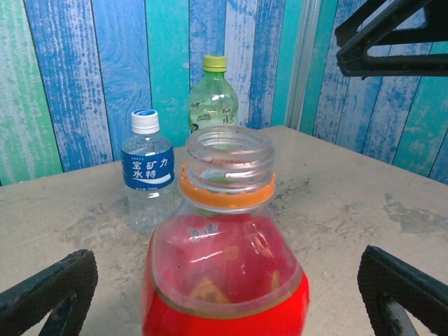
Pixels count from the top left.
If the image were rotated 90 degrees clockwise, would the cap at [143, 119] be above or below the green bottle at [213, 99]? above
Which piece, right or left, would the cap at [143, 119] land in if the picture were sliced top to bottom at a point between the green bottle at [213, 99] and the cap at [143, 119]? left
